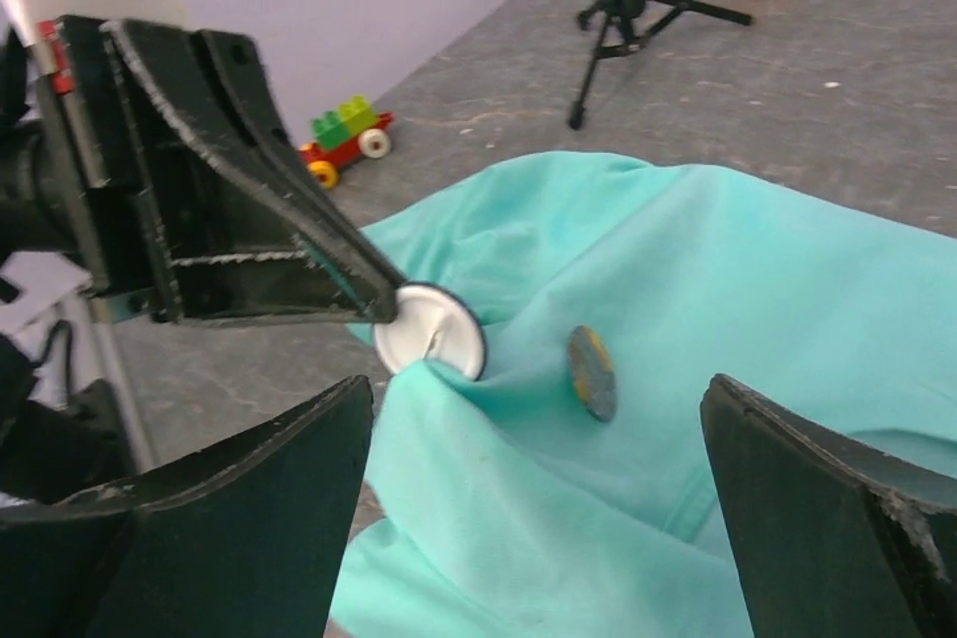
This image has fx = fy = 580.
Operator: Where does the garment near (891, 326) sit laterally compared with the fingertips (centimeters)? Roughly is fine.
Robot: 18 centimeters to the right
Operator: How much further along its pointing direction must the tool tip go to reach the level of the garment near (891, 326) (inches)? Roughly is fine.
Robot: ~4 inches
